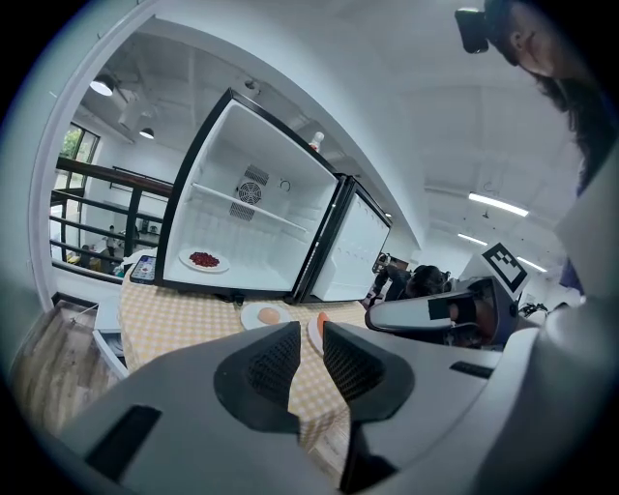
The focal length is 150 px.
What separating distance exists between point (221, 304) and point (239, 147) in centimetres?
49.5

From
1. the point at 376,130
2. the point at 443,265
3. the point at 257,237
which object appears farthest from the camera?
the point at 443,265

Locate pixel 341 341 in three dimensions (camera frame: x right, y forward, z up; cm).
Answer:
(2.0, 8.7, -6.2)

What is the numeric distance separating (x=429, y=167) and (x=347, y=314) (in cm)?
399.4

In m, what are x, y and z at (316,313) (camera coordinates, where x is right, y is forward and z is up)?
(0.020, 0.510, -0.237)

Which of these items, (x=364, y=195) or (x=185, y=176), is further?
(x=364, y=195)

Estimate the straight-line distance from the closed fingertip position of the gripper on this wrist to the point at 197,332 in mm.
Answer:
300

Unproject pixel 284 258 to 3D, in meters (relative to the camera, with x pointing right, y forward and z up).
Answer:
(-0.101, 0.553, -0.036)

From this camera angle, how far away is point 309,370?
0.263 metres

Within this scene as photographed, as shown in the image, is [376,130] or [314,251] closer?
[314,251]

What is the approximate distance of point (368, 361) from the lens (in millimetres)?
63

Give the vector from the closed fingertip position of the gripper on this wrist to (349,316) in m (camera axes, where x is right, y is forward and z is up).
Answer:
(0.155, 0.467, -0.233)

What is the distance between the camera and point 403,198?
2.571 m

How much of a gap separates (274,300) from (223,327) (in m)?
0.216

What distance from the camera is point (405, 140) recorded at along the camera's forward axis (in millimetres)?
2037

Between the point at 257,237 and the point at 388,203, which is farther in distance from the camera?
the point at 388,203

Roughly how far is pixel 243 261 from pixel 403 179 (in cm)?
305.1

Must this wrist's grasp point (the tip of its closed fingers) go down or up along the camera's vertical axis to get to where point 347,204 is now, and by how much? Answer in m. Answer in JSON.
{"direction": "up", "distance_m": 0.199}

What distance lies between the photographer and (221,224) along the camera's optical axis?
0.474m

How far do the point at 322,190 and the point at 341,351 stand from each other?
486 millimetres

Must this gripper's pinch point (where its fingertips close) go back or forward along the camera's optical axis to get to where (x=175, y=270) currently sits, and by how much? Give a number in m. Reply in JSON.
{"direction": "forward", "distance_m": 0.167}

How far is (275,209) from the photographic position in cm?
58.0

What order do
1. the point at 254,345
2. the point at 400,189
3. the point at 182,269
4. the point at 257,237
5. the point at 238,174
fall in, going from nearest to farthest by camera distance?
the point at 254,345 < the point at 182,269 < the point at 238,174 < the point at 257,237 < the point at 400,189

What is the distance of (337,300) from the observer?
529mm

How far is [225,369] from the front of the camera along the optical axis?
46 mm

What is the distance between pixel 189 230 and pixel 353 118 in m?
1.879

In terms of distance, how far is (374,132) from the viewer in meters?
1.545
